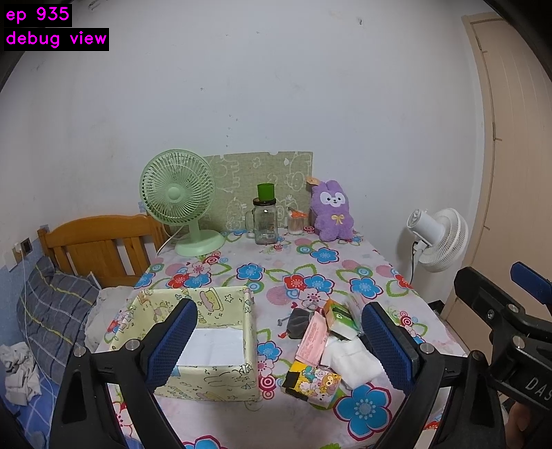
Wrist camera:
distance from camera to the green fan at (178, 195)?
~49 centimetres.
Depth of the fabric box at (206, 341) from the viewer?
~32 centimetres.
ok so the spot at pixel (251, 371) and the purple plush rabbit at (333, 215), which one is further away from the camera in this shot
The purple plush rabbit at (333, 215).
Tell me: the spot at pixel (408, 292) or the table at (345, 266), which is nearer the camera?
The spot at pixel (408, 292).
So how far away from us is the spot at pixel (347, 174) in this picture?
~75 centimetres.
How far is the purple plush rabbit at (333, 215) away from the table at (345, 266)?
~20 centimetres.
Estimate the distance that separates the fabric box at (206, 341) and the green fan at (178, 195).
~36 centimetres.
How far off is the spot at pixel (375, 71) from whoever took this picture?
~56 centimetres.
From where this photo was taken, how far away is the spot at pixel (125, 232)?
~71 centimetres.
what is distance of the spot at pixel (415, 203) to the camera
~82 centimetres.
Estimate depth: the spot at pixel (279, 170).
~73 centimetres.
